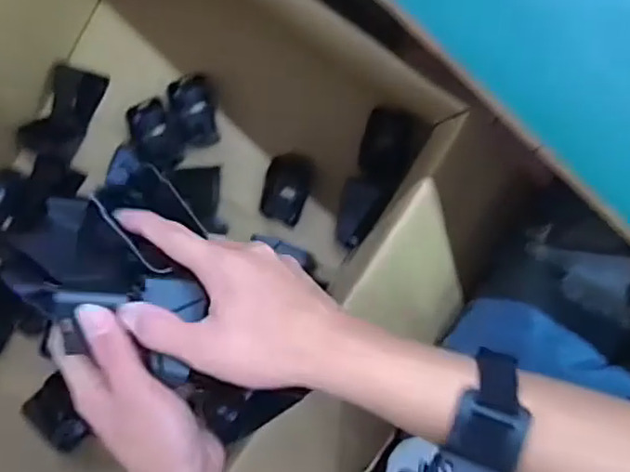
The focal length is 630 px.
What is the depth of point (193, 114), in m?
0.609
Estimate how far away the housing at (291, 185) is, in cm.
61.0
